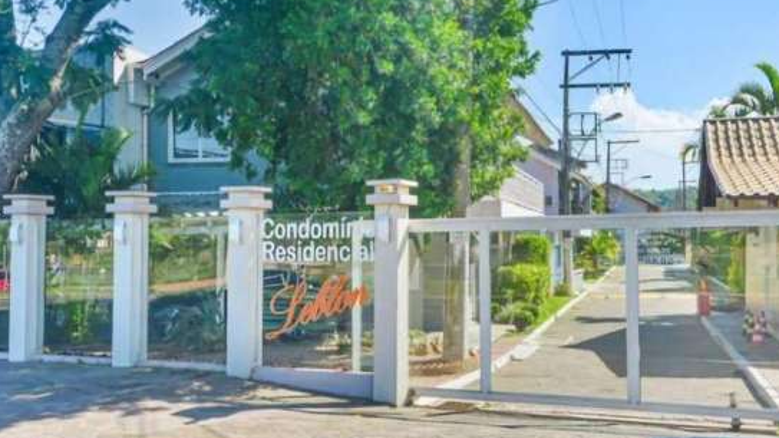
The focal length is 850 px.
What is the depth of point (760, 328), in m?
9.672
